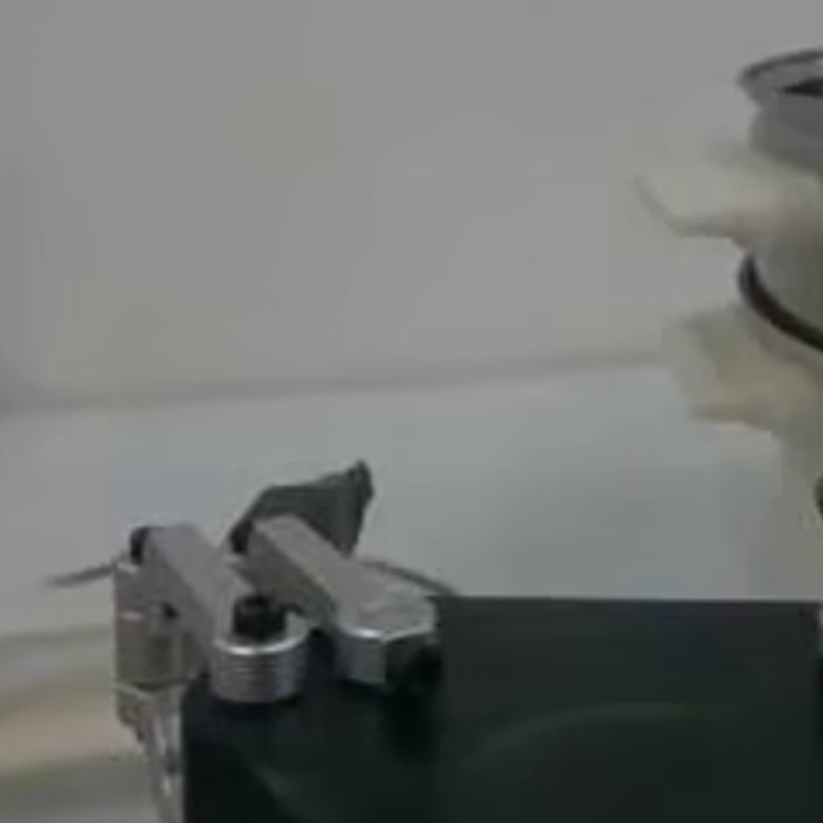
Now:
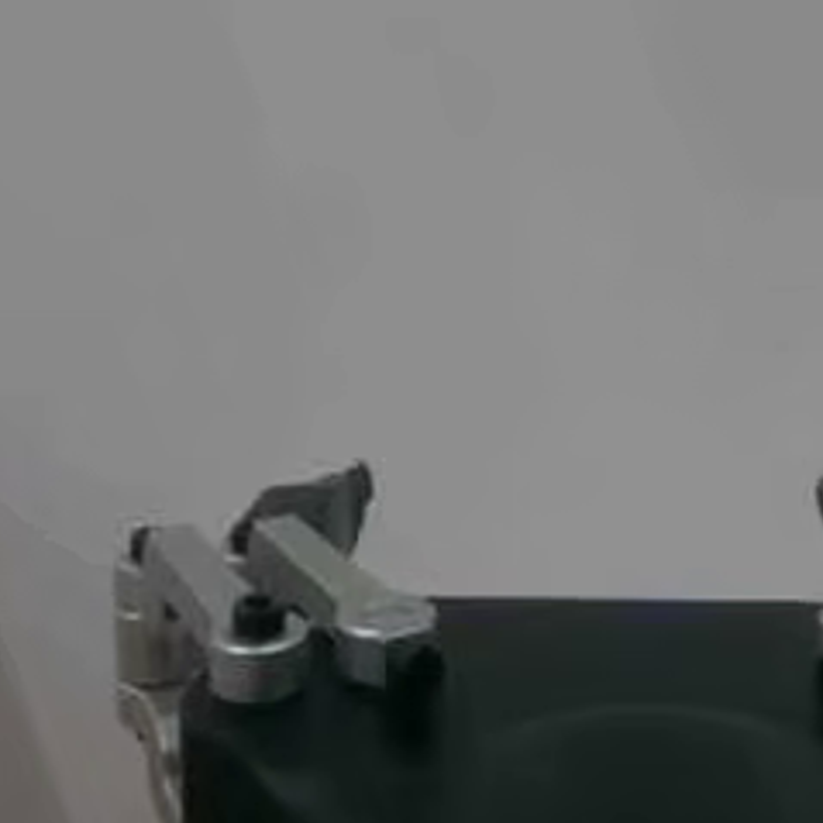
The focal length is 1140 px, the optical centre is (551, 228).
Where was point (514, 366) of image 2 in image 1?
[306, 94]
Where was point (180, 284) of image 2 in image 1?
out of view
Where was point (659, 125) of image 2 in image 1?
out of view
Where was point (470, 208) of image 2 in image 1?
out of view
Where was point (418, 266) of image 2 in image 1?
out of view
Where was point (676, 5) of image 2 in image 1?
out of view
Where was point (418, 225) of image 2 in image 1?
out of view
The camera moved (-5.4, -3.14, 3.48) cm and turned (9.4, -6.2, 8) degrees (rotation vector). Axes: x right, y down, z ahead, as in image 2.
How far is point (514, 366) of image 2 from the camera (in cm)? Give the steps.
In image 1: (306, 94)
Lens distortion: small
Without the rotation = (306, 94) rotated by (-9.4, 6.2, -8) degrees = (430, 308)
Shift in x = 430 - 514 = -84 px
Pixels from centre = 430 - 551 = -121 px
Depth = (focal length * move right - pixels from centre * move ahead) / shift = (1140 * (-5.4) - (-121) * 3.48) / (-84) = (-6156 - (-421.08)) / (-84) = -5734.92 / (-84) = 68.3 cm
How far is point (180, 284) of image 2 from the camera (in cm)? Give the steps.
In image 1: out of view, so can't triangulate
Depth by eye ~ 67.6 cm
